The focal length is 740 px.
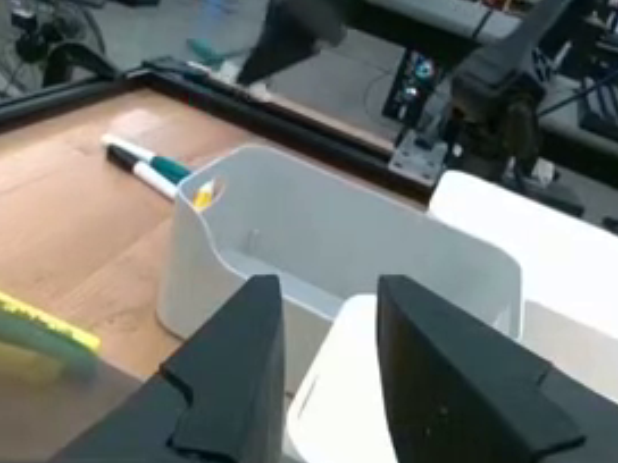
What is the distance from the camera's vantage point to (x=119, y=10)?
346.8 cm

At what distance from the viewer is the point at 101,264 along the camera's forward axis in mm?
451

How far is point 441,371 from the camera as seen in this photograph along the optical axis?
0.261ft

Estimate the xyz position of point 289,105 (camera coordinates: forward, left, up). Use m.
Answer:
(0.840, 0.023, 0.146)

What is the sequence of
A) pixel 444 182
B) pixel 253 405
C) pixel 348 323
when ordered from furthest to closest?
pixel 444 182, pixel 348 323, pixel 253 405

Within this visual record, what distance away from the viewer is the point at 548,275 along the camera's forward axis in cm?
52.8

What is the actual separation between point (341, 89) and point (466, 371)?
3.220m

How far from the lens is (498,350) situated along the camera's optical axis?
0.082 meters

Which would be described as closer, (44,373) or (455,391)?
(455,391)

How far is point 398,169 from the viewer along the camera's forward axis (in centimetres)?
74.7

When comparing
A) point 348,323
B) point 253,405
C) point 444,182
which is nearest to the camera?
point 253,405

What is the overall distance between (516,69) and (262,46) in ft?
0.841

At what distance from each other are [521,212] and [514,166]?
0.261 metres

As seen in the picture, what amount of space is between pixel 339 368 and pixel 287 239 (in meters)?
0.187

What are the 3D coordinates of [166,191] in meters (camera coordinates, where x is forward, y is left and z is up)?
(0.565, 0.111, 0.031)

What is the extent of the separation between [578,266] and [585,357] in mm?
119

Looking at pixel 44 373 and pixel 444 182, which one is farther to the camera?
pixel 444 182

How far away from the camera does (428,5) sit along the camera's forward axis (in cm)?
115.0

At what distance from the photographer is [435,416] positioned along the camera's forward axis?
8.3cm

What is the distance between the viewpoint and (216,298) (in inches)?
14.76

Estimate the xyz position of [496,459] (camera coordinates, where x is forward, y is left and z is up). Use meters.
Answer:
(0.068, -0.016, -0.020)

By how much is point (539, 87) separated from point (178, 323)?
47.4 cm

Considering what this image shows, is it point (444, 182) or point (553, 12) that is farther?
point (553, 12)
